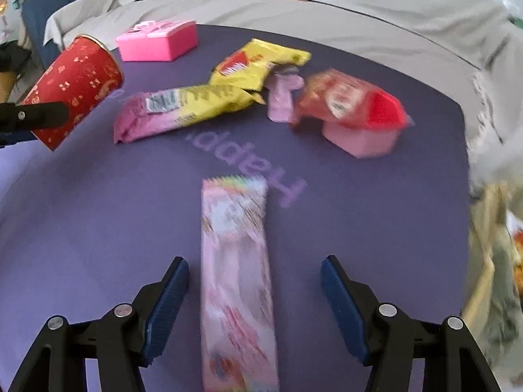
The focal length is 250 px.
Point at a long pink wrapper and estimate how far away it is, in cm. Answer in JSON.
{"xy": [238, 283], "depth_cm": 11.7}
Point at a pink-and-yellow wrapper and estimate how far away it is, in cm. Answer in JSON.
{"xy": [182, 109], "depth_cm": 18.0}
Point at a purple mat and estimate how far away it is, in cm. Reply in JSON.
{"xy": [52, 210], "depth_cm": 14.8}
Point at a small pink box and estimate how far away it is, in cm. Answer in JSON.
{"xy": [359, 137], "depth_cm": 16.1}
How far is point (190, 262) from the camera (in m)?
0.129
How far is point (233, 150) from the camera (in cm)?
17.9
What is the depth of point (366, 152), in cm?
17.2
